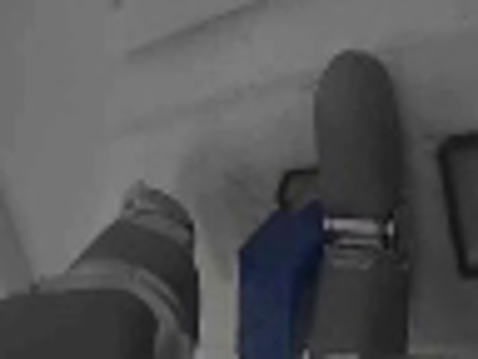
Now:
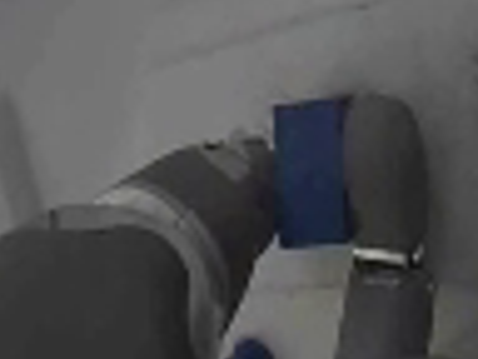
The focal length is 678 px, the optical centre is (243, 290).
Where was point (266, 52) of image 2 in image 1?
[224, 125]
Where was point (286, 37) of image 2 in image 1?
[242, 111]
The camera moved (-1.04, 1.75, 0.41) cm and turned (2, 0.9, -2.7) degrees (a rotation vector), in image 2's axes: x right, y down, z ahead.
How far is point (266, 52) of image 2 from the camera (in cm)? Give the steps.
In image 1: (224, 125)
Lens distortion: too large to triangulate
Depth by eye ≈ 14.5 cm
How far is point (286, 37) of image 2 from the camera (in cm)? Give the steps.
In image 1: (242, 111)
Lens distortion: too large to triangulate
Depth by eye ≈ 14.1 cm
